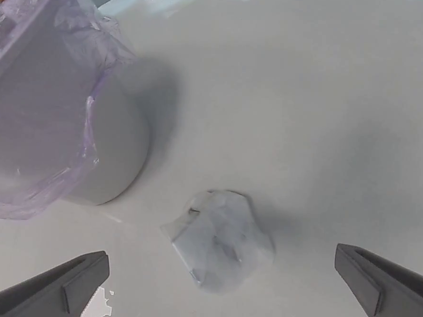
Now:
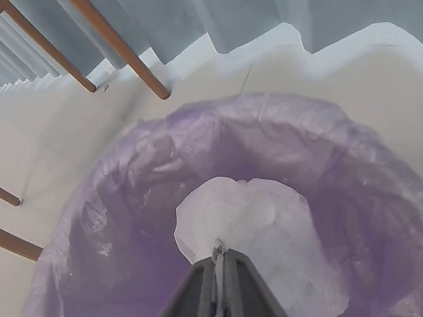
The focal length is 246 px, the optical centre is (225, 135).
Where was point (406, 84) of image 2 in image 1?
[217, 1]
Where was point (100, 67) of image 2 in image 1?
hidden
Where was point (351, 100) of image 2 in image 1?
[175, 19]
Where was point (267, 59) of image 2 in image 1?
[127, 9]
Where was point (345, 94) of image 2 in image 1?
[172, 17]
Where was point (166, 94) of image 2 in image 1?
hidden
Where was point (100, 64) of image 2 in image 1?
hidden
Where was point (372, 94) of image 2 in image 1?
[191, 12]
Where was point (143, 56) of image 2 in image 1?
hidden
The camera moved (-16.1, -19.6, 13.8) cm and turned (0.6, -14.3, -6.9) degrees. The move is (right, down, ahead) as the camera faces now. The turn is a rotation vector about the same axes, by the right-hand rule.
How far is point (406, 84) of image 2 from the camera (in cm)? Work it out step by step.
Match in image 1: (217, 1)
Lens distortion: too large to triangulate
Depth ~ 35.0 cm
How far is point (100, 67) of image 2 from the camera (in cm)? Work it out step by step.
Match in image 1: hidden, so can't triangulate
Depth ~ 78.0 cm
